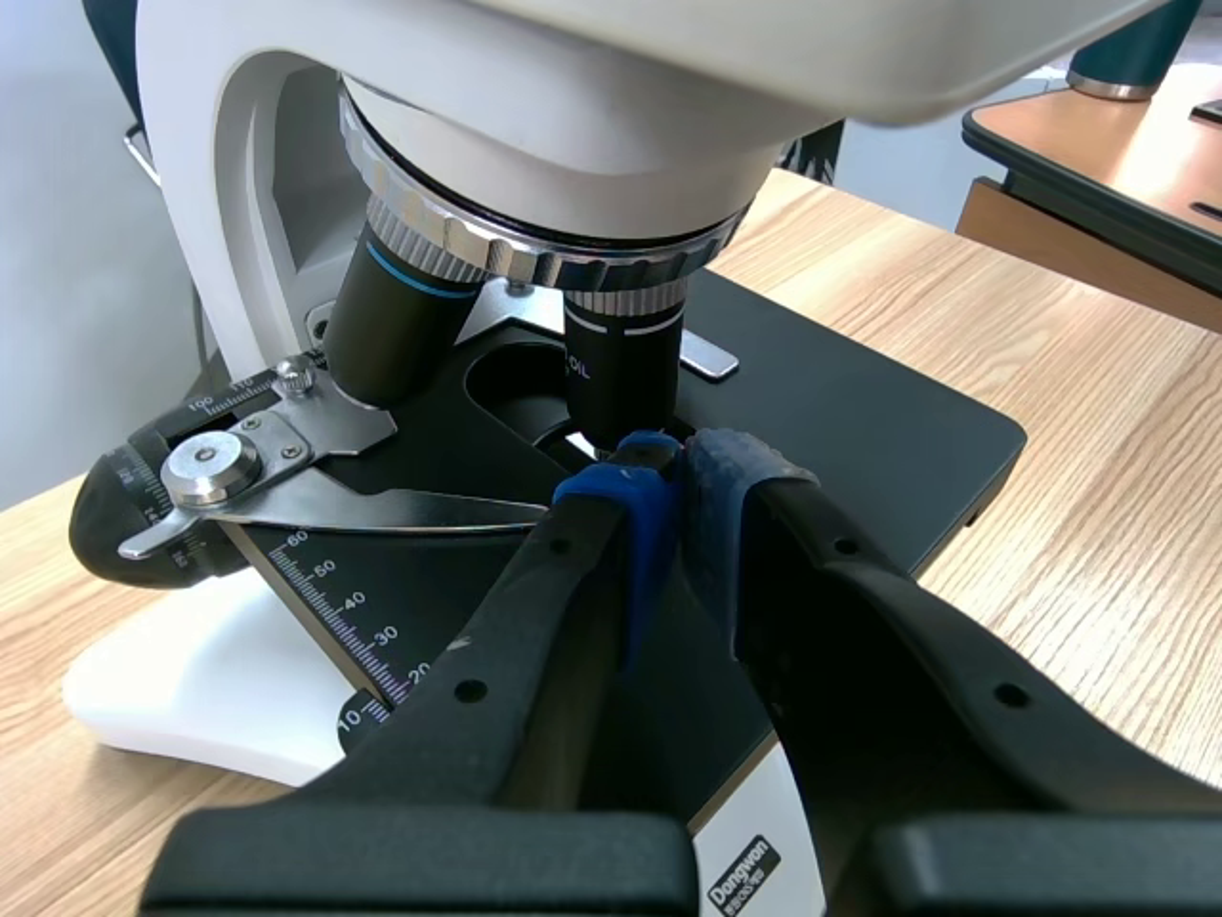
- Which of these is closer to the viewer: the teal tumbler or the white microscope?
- The white microscope, it seems.
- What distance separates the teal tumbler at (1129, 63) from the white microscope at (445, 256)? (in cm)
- About 98.0 centimetres, straight-line.
